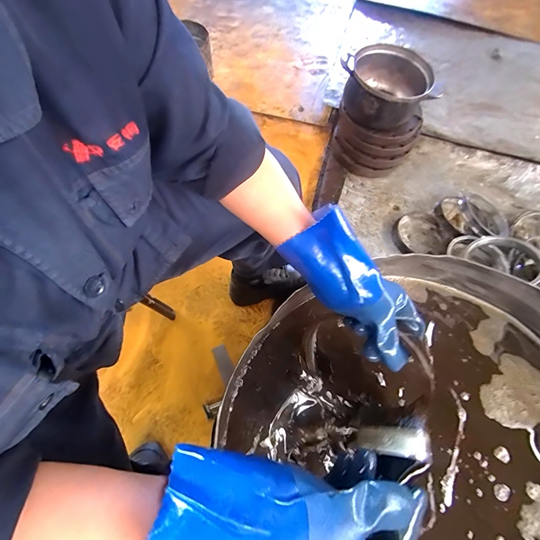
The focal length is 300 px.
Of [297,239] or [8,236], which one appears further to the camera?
[297,239]

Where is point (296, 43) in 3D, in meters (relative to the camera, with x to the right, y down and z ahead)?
(0.120, -1.034, 1.345)

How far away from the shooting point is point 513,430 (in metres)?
0.441

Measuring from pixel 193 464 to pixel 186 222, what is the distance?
11.84 inches

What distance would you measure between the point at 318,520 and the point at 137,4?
398mm

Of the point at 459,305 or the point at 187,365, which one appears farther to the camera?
the point at 187,365

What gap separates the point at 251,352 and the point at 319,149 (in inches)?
34.53

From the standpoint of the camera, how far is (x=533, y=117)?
1227mm

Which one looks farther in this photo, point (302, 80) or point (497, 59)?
point (497, 59)

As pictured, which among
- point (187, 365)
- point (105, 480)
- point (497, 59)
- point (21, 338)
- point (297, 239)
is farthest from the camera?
point (497, 59)

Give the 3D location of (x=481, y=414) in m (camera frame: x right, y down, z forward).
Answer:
(0.308, 0.211, 0.446)

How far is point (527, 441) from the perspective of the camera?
0.439 metres

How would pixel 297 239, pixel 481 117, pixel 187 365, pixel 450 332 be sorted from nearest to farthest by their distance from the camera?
pixel 297 239
pixel 450 332
pixel 187 365
pixel 481 117

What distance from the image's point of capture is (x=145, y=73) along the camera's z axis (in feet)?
0.719

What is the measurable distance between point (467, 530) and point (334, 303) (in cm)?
34.2

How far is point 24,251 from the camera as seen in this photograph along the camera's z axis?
21.8 centimetres

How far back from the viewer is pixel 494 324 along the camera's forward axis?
50.5 cm

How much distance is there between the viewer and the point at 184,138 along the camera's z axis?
0.943 feet

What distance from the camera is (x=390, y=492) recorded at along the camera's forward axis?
0.260m

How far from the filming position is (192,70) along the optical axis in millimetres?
258

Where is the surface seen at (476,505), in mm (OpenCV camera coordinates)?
(273, 312, 406)

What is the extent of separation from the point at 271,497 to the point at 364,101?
0.887 meters

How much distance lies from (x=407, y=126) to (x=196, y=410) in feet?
3.182
